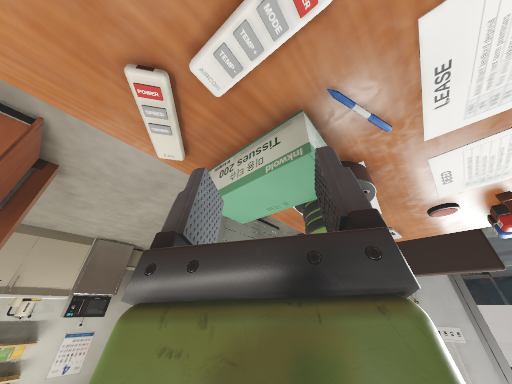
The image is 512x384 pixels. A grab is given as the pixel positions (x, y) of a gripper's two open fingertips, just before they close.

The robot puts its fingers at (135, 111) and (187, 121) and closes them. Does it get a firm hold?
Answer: Yes

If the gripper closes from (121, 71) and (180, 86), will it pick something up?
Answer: No

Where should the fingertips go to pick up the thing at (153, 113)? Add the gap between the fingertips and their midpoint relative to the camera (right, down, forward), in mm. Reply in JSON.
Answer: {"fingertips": [[139, 116], [186, 123]], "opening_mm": 70, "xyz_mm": [-147, -114, 289]}

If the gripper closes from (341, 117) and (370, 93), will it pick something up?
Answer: Yes

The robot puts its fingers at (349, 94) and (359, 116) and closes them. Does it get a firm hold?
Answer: No

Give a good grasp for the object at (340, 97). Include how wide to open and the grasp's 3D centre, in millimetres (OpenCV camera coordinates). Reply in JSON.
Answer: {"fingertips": [[351, 119], [371, 101]], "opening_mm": 33, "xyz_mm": [159, -123, 274]}

